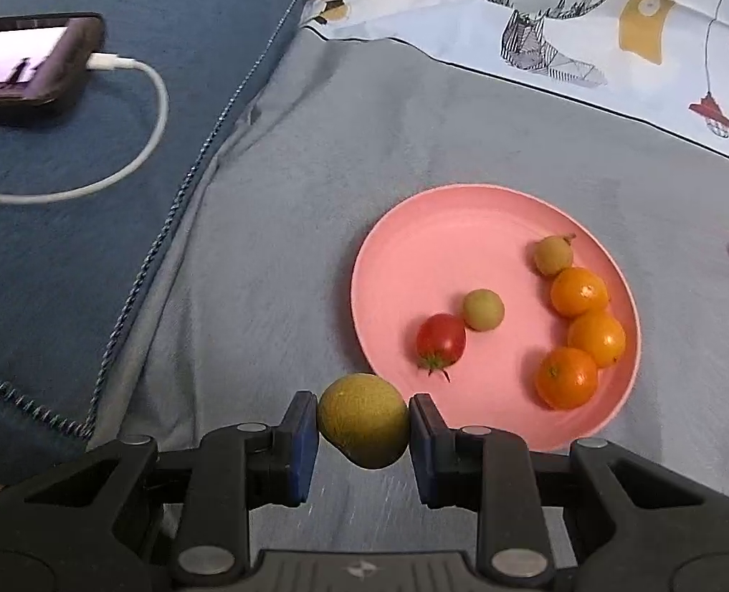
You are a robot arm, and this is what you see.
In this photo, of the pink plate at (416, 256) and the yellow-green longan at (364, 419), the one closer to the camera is the yellow-green longan.
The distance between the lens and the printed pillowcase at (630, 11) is 20.5 in.
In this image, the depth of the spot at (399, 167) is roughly 16.0 in.
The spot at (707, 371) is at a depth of 13.3 in.
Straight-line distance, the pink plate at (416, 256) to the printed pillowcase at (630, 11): 18.1 in.
